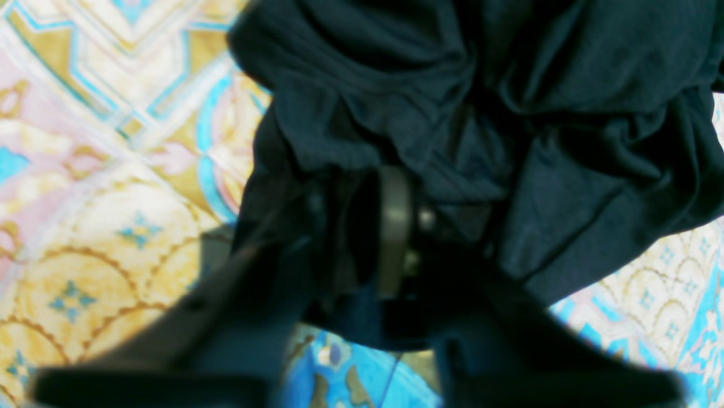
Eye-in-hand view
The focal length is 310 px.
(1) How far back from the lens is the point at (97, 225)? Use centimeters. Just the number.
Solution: 9.1
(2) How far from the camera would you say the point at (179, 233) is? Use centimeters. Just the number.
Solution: 9.7
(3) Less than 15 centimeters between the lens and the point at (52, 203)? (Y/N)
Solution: Y
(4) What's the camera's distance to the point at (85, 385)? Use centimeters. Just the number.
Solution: 3.9
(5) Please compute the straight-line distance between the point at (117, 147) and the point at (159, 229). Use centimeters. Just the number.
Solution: 2.7
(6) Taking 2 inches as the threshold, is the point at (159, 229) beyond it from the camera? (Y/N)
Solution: Y
